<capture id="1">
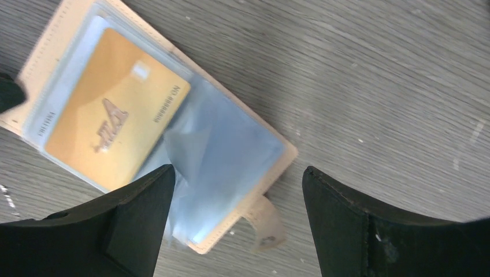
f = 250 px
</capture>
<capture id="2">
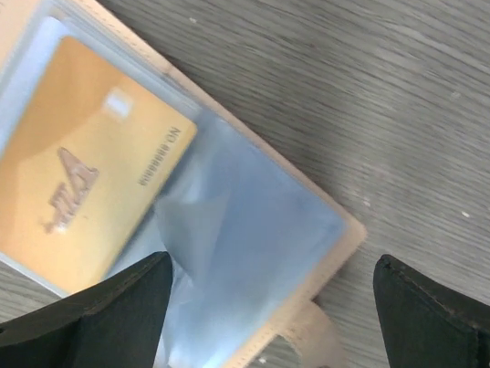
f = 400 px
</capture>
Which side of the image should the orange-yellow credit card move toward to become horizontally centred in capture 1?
Right.
